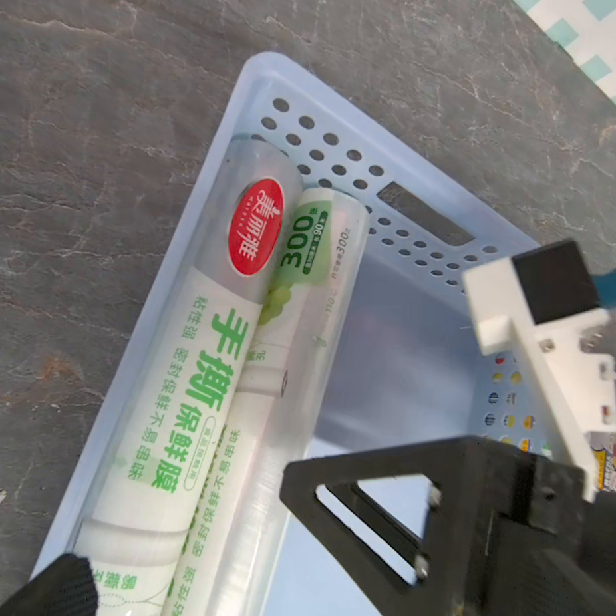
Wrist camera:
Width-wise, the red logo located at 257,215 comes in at 1.0in.
